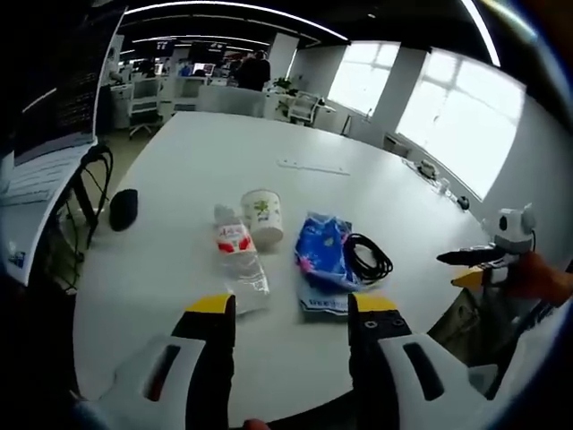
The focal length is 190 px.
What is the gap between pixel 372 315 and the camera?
7.1 centimetres

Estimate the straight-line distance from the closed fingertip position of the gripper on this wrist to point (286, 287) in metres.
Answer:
0.15

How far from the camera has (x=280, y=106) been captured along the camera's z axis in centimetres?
332.1

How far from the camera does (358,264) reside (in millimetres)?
312

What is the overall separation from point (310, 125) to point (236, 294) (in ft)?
11.78

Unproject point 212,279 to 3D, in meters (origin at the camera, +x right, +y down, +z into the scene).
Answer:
(-0.111, 0.093, 0.237)

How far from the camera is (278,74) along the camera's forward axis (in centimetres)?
457.0

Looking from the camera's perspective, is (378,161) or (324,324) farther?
(378,161)

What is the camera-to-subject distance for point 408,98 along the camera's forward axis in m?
2.17

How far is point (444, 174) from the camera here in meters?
1.89

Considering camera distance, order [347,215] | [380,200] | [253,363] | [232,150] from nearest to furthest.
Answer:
[253,363], [347,215], [232,150], [380,200]

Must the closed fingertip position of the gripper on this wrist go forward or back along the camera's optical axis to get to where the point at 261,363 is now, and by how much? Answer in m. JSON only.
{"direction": "forward", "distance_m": 0.046}

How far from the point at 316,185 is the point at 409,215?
37.4cm

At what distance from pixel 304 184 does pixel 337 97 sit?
14.197ft

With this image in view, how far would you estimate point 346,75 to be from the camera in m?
3.38

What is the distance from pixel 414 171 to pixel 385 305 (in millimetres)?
1569

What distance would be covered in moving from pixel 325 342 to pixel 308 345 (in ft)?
0.08

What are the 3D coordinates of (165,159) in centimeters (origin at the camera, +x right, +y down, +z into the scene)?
(-35.1, -15.1, 42.3)

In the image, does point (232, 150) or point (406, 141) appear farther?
point (406, 141)

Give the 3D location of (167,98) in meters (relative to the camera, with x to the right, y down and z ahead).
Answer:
(-1.971, -1.836, 2.103)

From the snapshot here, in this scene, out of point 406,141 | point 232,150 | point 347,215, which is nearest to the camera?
point 347,215

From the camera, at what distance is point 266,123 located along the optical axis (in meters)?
0.93

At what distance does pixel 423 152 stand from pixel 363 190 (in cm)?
239.3

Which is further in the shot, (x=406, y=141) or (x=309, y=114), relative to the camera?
(x=309, y=114)

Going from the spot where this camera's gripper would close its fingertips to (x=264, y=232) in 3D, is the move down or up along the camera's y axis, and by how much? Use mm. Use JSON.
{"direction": "up", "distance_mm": 22}

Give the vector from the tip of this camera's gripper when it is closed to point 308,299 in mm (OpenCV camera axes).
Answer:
(26, 70, 121)

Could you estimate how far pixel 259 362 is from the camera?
17.0cm
